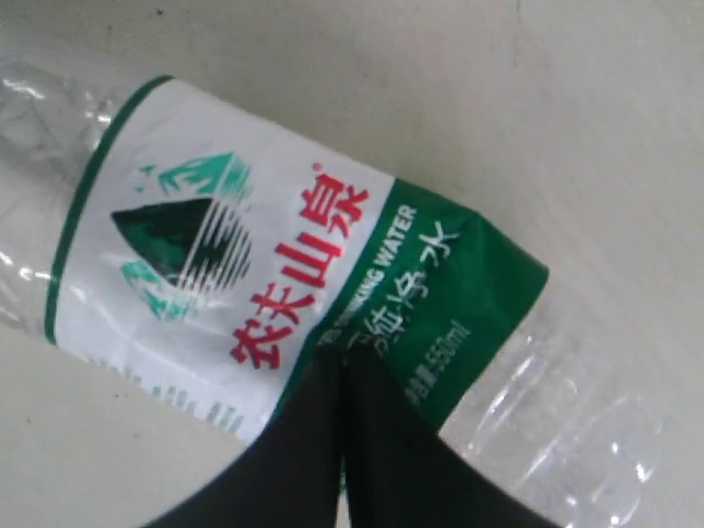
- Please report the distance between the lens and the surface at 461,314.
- 10.3 cm
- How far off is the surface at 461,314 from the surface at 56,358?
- 14.0 cm
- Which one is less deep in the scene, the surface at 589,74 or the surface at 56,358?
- the surface at 589,74
